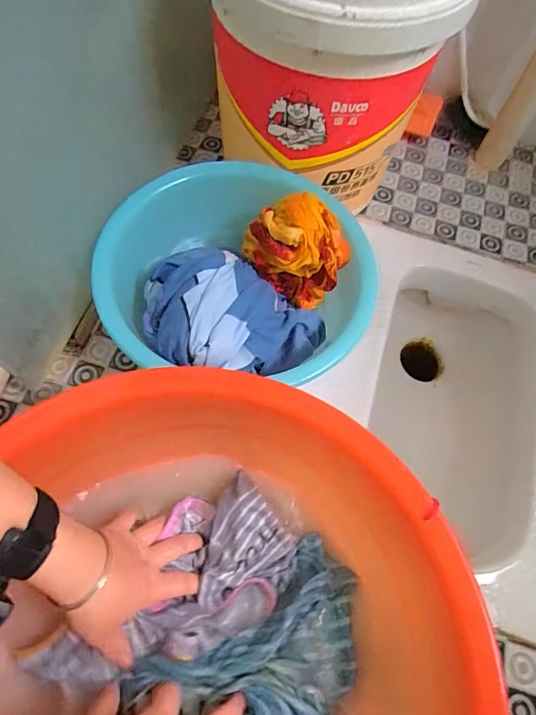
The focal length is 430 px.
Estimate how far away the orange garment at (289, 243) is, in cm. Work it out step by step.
Endpoints: (260, 211), (336, 283)
Actual size: about 12.3 cm
Size in pixels = sqrt((336 - 260)^2 + (283 - 211)^2) = 105 px
Depth = focal length * actual size / size in pixels = 430 * 12.3 / 105 = 50.4 cm
